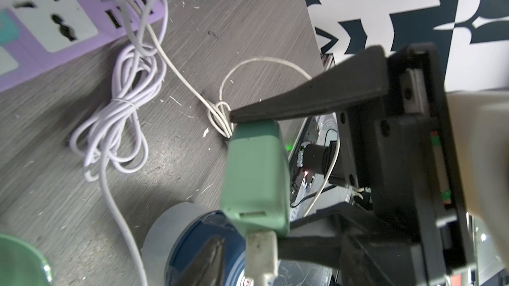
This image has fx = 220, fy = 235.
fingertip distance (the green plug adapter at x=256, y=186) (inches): 1.3
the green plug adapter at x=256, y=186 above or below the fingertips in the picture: above
